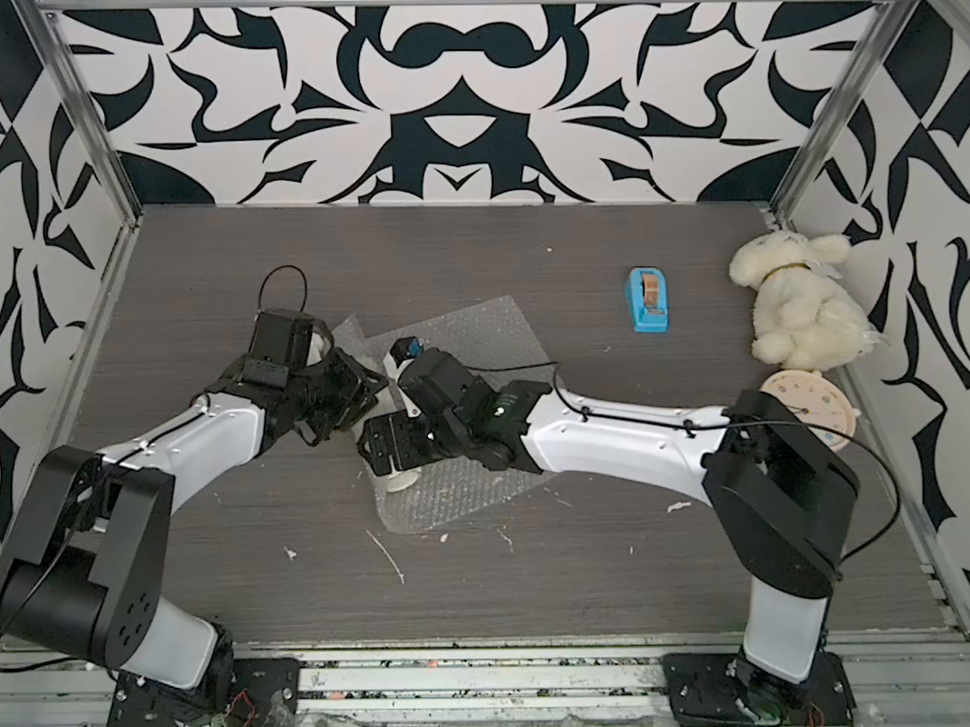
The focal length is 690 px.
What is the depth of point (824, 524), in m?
0.49
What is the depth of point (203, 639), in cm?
63.8
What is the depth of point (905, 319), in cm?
96.5
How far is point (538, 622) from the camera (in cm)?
80.8
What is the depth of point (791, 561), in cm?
47.1
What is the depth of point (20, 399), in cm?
94.2
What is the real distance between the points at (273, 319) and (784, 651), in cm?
57.2
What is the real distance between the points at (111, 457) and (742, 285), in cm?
94.6
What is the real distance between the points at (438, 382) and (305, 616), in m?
0.37
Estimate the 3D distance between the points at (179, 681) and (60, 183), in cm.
75.5
